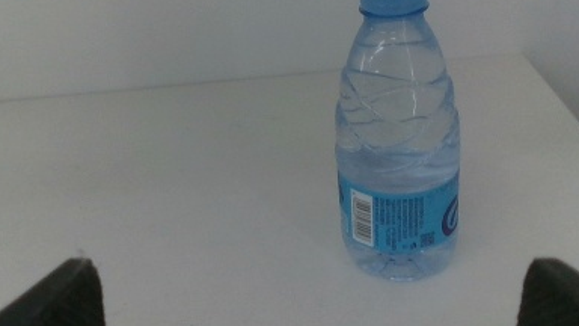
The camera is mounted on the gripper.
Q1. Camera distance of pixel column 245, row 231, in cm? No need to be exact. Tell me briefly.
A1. The distance between the lens and pixel column 245, row 231 is 44 cm.

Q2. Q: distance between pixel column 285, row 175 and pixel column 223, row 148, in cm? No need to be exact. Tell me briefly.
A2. The real-world distance between pixel column 285, row 175 and pixel column 223, row 148 is approximately 7 cm.

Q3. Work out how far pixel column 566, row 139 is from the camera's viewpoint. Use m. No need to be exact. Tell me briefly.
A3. The estimated depth of pixel column 566, row 139 from the camera is 0.51 m.

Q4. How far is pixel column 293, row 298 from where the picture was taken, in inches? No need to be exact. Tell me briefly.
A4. In camera coordinates, pixel column 293, row 298 has a depth of 15 in.

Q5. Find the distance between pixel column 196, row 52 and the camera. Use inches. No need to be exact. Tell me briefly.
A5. Looking through the camera, pixel column 196, row 52 is about 25 in away.

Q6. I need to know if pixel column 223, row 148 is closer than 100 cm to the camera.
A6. Yes.

